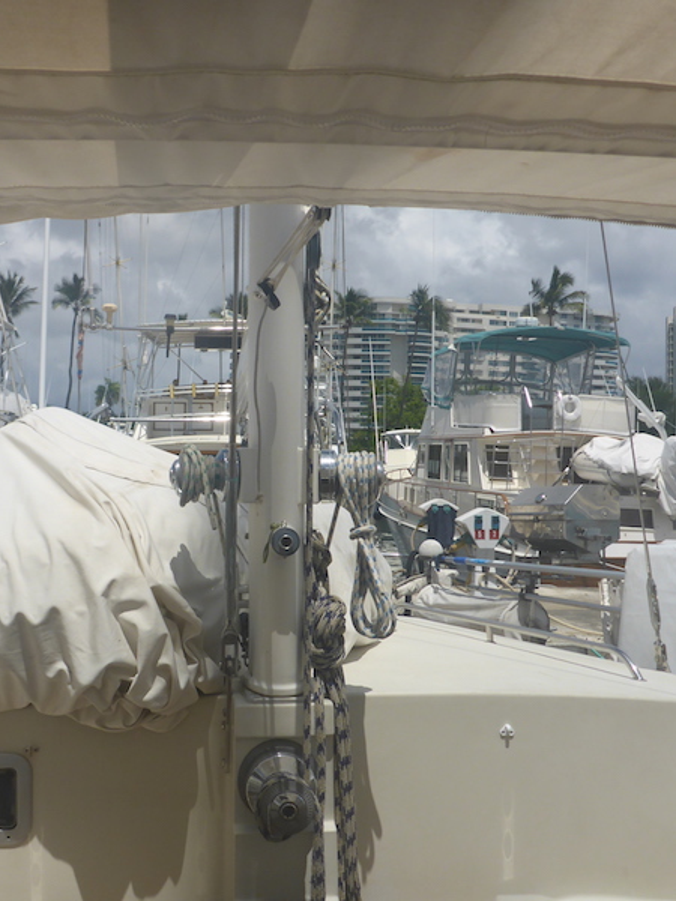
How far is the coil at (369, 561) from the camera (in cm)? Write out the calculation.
Edges: (358, 452), (375, 639)
Physical size: about 39.0 cm
Size in the image = sqrt((375 - 358)^2 + (639 - 452)^2) = 188 px
Focal length: about 970 px
Distance from the camera = focal length * physical size / size in the image = 970 * 39.0 / 188 = 201.2 cm
